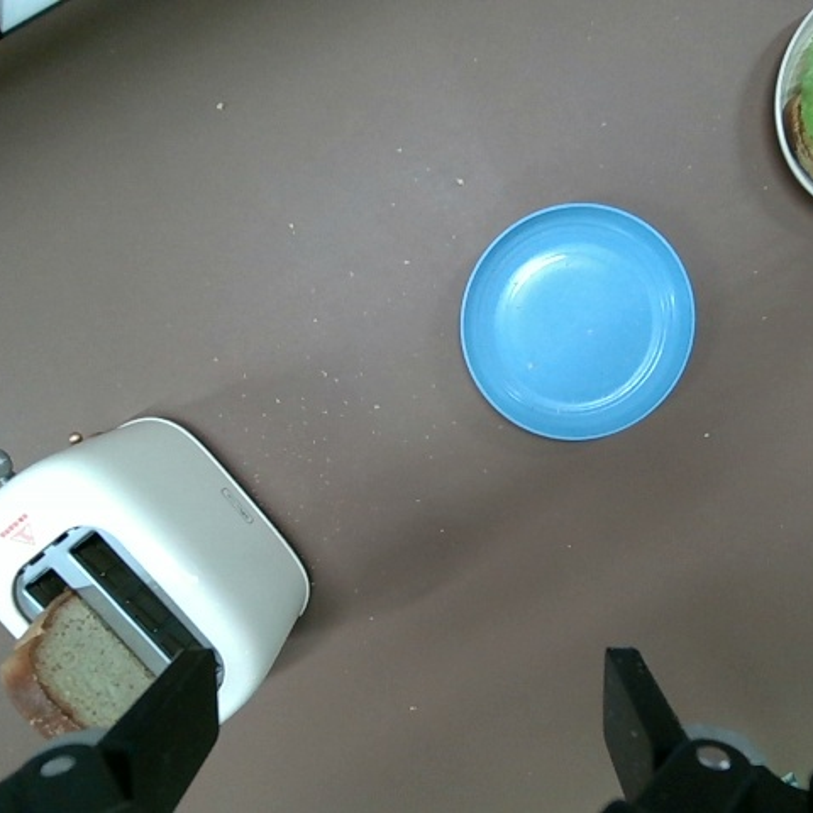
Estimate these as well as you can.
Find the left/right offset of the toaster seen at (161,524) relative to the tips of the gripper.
7.6 inches to the left.

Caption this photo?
Robot gripper near bread in a toaster

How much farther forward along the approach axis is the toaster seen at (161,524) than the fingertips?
Approx. 11.2 inches.

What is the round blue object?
It is an empty blue plate.

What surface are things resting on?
A brownish-grey tabletop with crumbs

